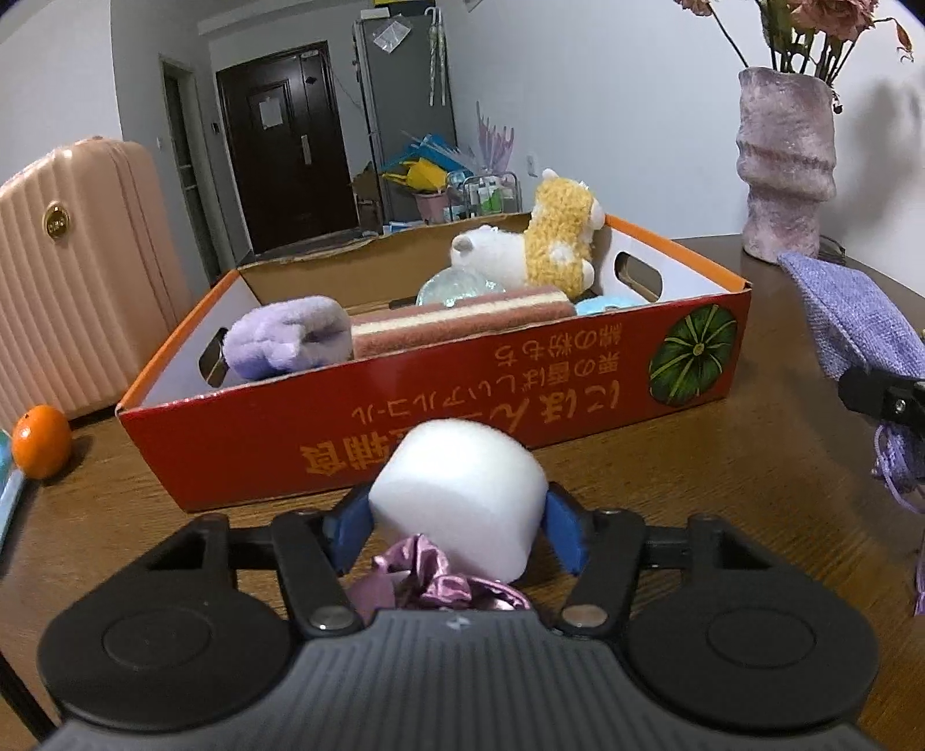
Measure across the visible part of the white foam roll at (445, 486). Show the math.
True size ≈ 5.0 cm
Endpoints: (390, 459), (536, 530)
Apparent size = √((536 − 390)² + (530 − 459)²) = 162 px
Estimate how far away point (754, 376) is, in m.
0.236
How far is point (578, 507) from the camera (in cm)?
11.7
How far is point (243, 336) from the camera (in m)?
0.226
